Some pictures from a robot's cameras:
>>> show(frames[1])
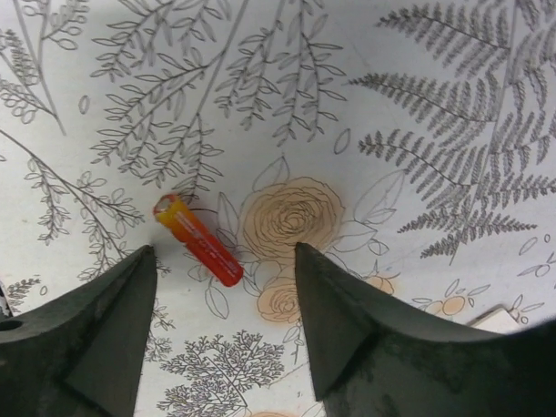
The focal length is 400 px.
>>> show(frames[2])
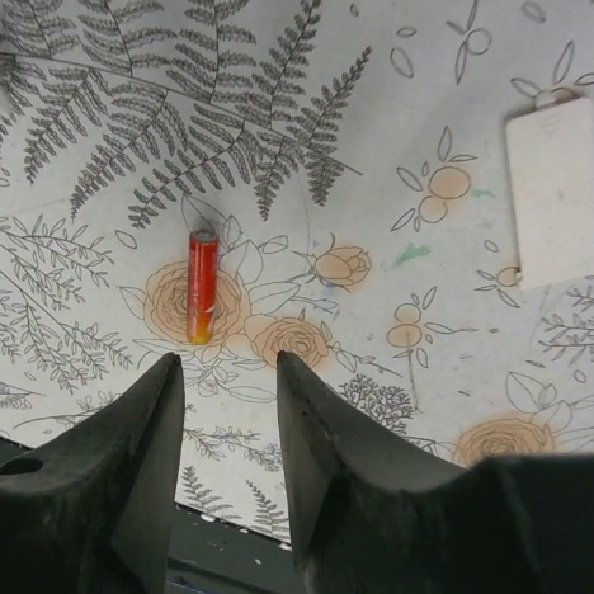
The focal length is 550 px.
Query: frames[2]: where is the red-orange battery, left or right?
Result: left
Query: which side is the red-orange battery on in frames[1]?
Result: left
